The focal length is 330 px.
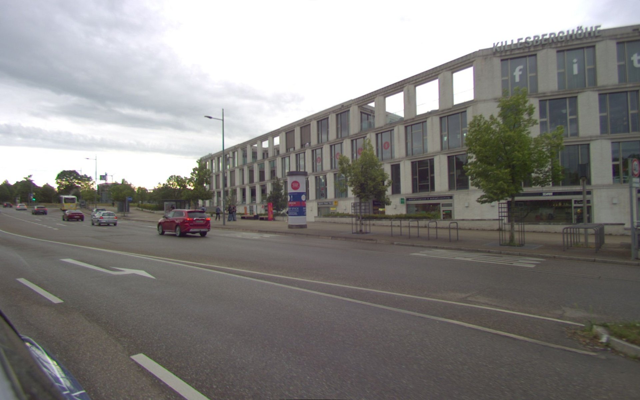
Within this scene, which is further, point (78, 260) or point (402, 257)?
point (402, 257)

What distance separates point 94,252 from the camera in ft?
39.2

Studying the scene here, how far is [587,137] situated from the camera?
2714cm

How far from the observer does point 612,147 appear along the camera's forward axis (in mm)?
26676

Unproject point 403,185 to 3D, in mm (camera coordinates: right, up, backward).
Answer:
(9661, 1448, -36494)

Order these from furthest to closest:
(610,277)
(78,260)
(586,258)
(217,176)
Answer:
(217,176) → (586,258) → (78,260) → (610,277)

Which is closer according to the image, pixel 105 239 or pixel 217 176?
pixel 105 239

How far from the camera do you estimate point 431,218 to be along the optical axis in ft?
79.8

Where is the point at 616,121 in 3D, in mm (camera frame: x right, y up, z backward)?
(29494, 7343, -32534)

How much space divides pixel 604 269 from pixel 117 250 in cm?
1588

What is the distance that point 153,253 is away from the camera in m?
11.7

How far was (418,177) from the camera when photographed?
35.3m

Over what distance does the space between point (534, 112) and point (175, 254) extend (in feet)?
50.6

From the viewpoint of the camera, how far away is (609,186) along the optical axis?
87.2 feet

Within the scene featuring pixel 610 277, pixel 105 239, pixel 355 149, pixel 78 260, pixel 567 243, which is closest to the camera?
pixel 610 277

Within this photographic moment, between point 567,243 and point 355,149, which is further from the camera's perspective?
point 355,149

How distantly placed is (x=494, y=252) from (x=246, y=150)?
63.2 m

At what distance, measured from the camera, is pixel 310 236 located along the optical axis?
19.8 meters

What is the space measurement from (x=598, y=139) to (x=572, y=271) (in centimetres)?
2486

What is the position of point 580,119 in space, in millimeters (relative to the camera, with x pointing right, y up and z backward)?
(21929, 6344, -27441)

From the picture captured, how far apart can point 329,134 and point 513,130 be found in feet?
109

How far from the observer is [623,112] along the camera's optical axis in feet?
106

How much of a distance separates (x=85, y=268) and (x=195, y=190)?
27.5m
